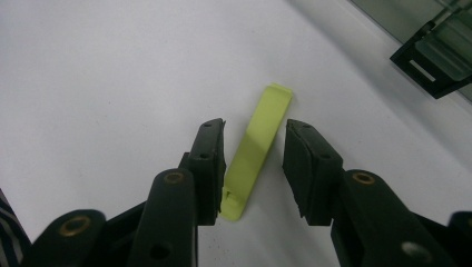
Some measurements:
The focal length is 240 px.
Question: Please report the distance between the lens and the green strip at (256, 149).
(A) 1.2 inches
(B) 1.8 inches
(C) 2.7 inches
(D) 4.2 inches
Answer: (D)

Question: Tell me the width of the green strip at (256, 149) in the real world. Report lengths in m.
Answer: 0.013 metres

